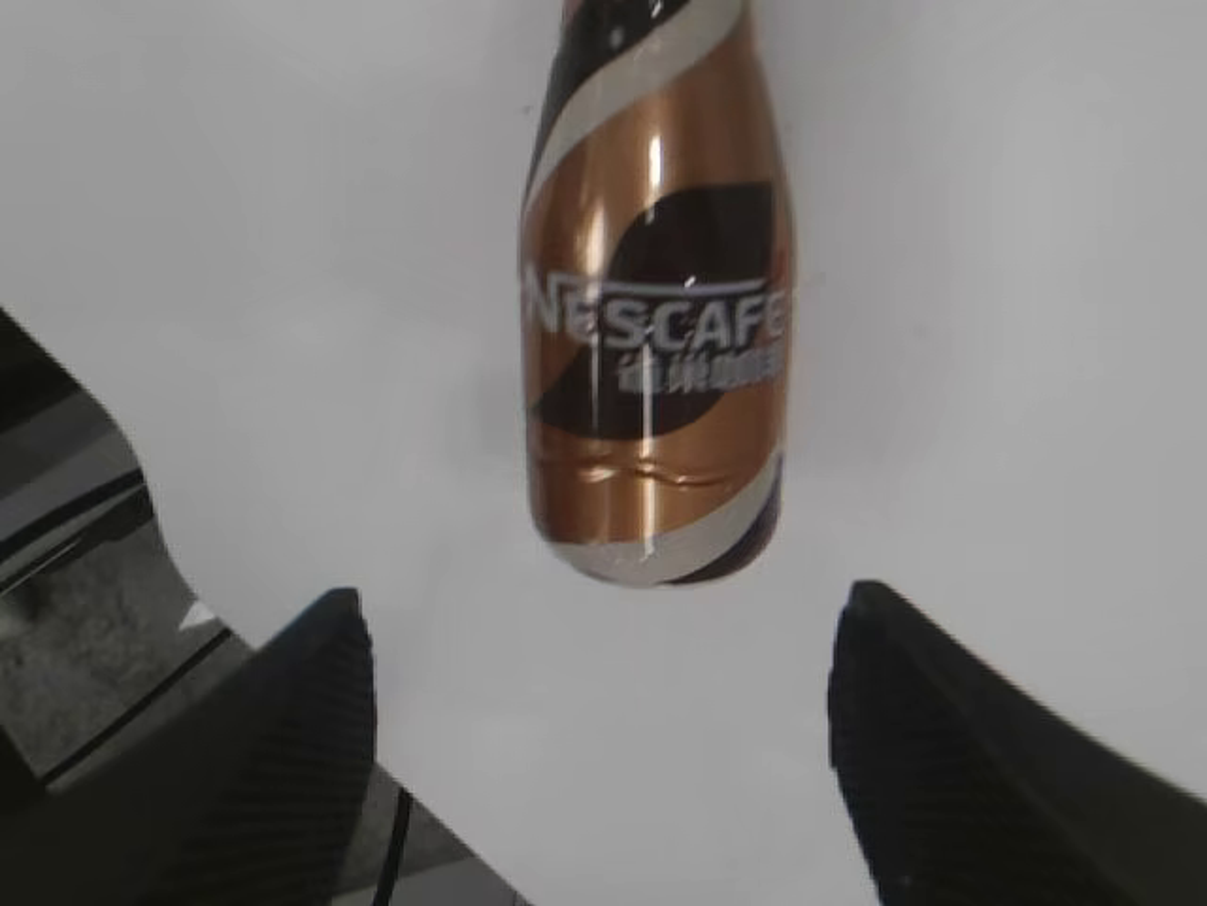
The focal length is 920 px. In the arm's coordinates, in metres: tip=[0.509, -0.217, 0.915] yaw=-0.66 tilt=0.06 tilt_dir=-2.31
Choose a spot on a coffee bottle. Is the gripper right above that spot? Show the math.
Coffee bottle: pixel (655, 302)
Spot straight below the gripper: (594, 393)
Error right in the image ≈ 0.011 m
Error up in the image ≈ 0.019 m
Image right, in the arm's axes = (cos(yaw), sin(yaw)) = (cos(-0.66), sin(-0.66)) = (0.790, -0.613)
Image up, in the arm's axes = (-sin(yaw), cos(yaw)) = (0.613, 0.790)
Move = error right · image right + error up · image up = 0.011 · (0.790, -0.613) + 0.019 · (0.613, 0.790) = (0.020, 0.008) m
Goal = tip + move = (0.509, -0.217) + (0.020, 0.008) = (0.529, -0.209) m
Distance to move = √(0.020² + 0.008²) = 0.022 m
Lined up (within 0.02 m)? 0.022 ≥ 0.02, so no
